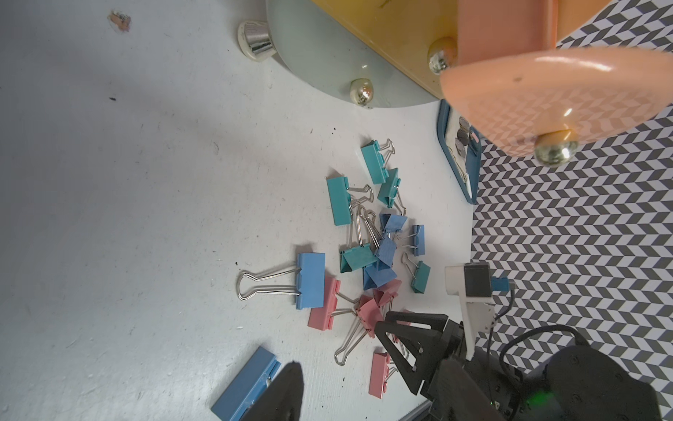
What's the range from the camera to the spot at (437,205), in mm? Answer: approx. 535 millimeters
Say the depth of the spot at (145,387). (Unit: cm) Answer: approx. 16.0 centimeters
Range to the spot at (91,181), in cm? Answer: approx. 15.0 centimeters
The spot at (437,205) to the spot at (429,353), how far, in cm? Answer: approx. 36.2 centimeters
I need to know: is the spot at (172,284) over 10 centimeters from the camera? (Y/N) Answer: Y
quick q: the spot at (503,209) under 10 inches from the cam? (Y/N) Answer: N
